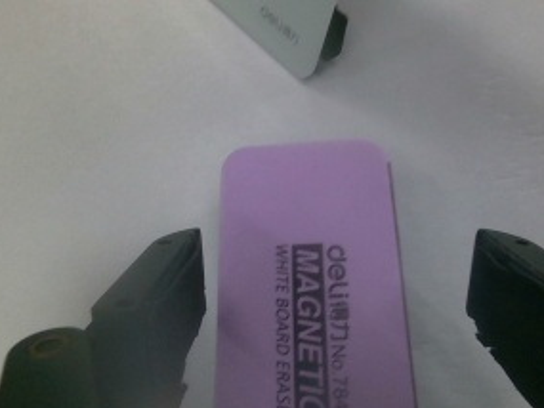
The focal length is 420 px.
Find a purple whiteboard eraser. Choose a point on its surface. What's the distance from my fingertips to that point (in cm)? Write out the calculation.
Where the fingertips would meet: at (331, 252), depth ≈ 11.2 cm
Purple whiteboard eraser: at (315, 389), depth ≈ 10.5 cm
Forward = object depth − fingertip depth = 10.5 − 11.2 = -0.7 cm
Right of the fingertips ≈ -0.5 cm
Down from the fingertips ≈ 3.5 cm
Straight-line distance = √(forward² + right² + down²) = √((-0.7)² + (-0.5)² + 3.5²) = 3.6 cm
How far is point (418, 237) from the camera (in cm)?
14.5
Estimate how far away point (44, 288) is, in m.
0.147
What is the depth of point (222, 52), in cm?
17.4
